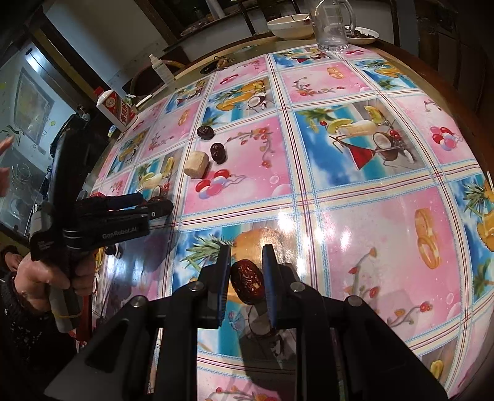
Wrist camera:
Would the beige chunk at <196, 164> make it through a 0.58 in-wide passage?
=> no
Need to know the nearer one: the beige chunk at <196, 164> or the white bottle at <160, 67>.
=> beige chunk
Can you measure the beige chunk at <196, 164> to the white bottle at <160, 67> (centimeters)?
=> 60.8
